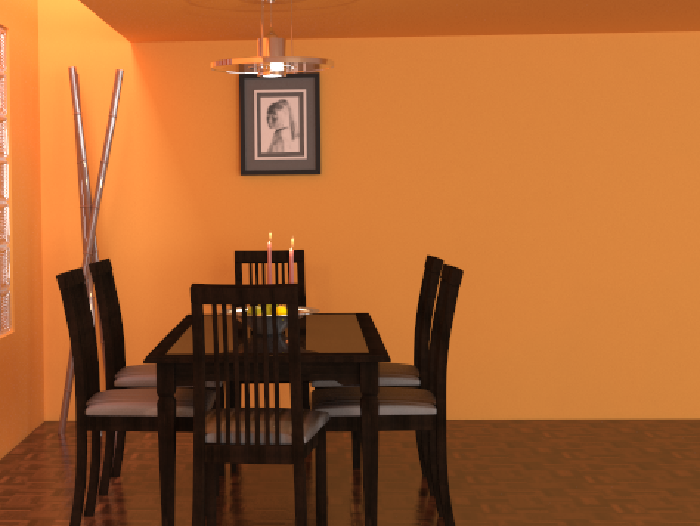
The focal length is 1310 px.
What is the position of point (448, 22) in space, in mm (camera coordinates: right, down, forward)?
(399, -983, 5389)

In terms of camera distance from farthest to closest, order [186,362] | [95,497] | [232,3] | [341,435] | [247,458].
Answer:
[341,435] → [232,3] → [95,497] → [186,362] → [247,458]

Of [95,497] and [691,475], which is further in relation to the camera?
[691,475]

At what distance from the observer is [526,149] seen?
19.4 feet

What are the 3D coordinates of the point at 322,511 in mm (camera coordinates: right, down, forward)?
(-81, 714, 3796)

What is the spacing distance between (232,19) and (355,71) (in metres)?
0.89

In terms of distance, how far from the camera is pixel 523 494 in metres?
4.53

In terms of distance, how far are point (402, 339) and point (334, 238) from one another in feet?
1.78

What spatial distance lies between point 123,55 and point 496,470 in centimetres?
248

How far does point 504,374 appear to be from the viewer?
5960 millimetres

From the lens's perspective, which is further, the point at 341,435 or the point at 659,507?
the point at 341,435

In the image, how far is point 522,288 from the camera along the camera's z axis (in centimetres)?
594

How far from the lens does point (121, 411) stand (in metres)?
3.87

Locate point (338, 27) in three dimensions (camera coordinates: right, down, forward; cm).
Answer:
(-5, -98, 545)

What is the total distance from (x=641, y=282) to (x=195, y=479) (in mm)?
3065

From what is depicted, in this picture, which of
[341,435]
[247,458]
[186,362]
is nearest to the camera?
[247,458]

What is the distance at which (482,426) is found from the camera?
5.80m

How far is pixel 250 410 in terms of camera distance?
372 centimetres

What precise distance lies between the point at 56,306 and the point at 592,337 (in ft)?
7.91

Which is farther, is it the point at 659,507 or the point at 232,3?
the point at 232,3

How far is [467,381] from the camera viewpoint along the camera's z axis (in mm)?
5958

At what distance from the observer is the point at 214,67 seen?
177 inches

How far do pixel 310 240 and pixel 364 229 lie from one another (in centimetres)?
24
